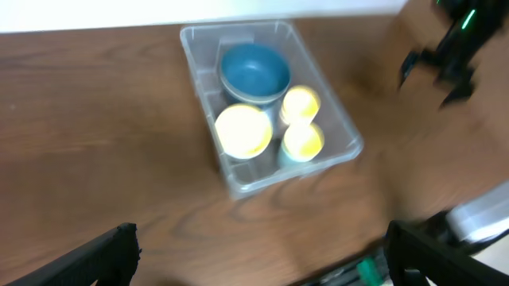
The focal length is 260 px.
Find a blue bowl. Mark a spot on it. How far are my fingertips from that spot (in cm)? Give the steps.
Where the fingertips would meet: pixel (254, 234), depth ~ 9.5 cm
Blue bowl: pixel (255, 68), depth ~ 66.5 cm
Forward = object depth - fingertip depth = 66.5 - 9.5 = 57.0 cm
Right of the fingertips ~ -0.2 cm
Down from the fingertips ~ -22.6 cm
Total distance = sqrt(forward**2 + right**2 + down**2) = sqrt(57.0**2 + (-0.2)**2 + (-22.6)**2) = 61.3 cm
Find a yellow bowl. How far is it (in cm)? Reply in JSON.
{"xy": [242, 122], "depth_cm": 57.7}
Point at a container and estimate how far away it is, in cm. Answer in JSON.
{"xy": [209, 40], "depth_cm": 59.3}
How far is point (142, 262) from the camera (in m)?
0.461
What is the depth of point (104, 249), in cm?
7.5
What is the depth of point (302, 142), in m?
0.522
